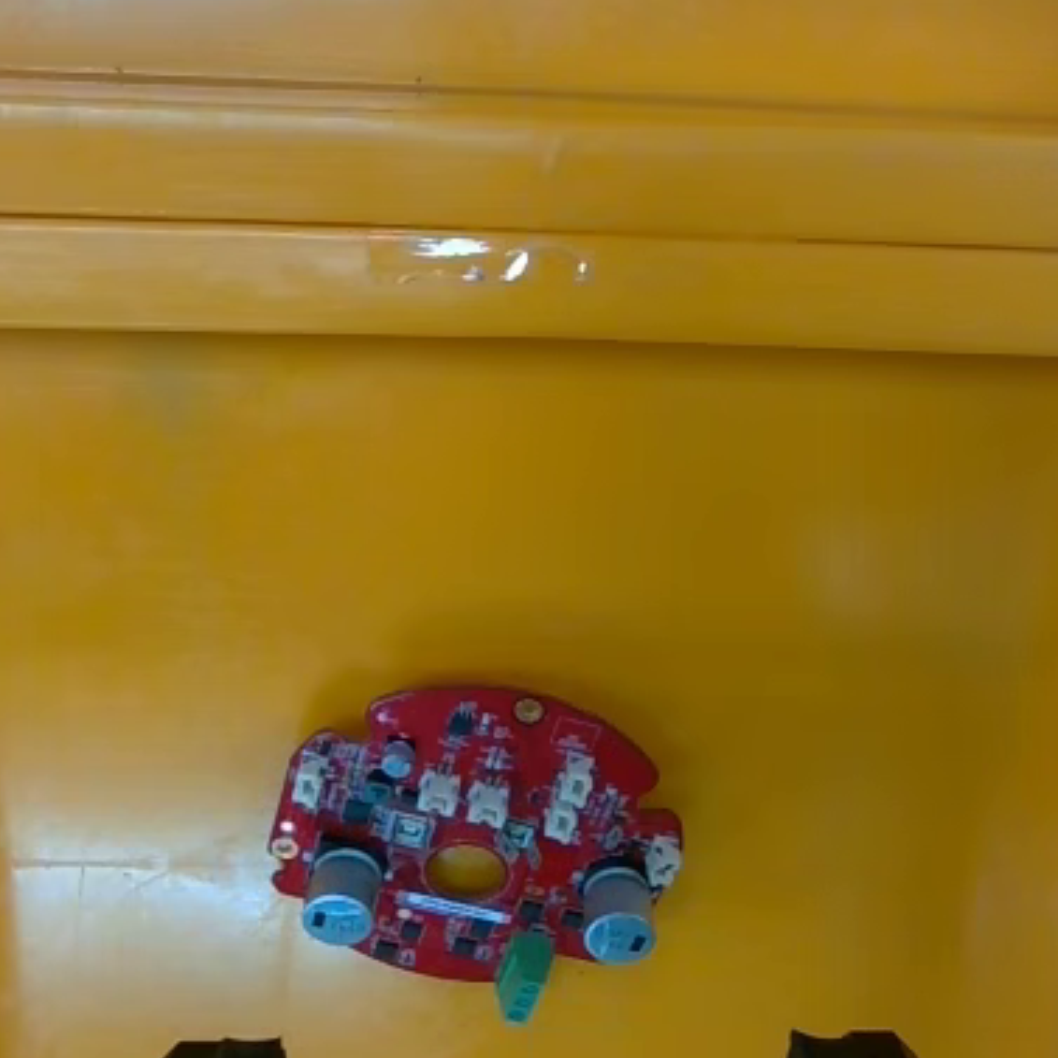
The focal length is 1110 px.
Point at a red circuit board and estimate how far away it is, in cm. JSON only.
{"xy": [551, 792], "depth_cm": 24.6}
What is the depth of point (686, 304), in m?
0.16
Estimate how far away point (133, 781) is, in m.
0.25
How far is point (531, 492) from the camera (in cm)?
23.4
